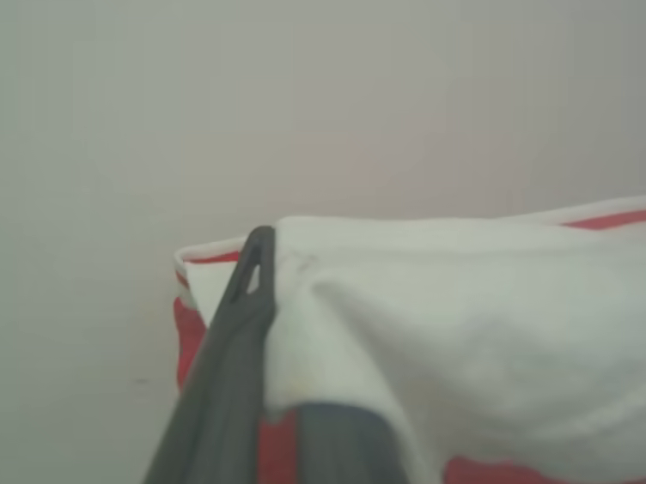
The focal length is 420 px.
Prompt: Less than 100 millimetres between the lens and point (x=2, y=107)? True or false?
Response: false

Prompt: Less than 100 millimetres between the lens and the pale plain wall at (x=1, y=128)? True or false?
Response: false

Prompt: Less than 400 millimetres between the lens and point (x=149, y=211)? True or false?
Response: true

